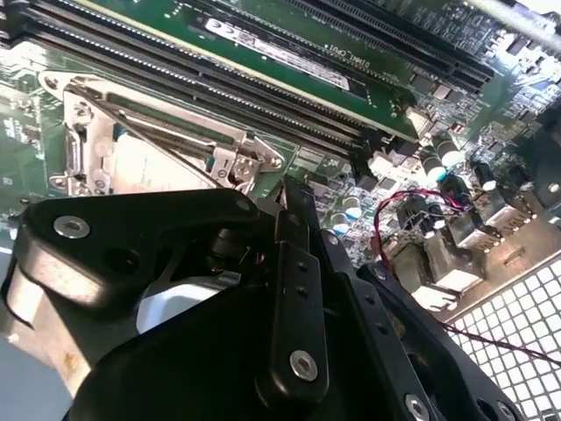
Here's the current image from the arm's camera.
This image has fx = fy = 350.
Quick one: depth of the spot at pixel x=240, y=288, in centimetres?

~8.4 cm

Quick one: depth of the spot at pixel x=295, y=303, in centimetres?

~7.6 cm

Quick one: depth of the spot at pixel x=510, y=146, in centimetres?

~14.8 cm

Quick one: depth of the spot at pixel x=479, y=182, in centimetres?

~15.9 cm

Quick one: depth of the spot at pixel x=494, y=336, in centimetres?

~15.8 cm

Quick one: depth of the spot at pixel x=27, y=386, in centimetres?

~16.6 cm

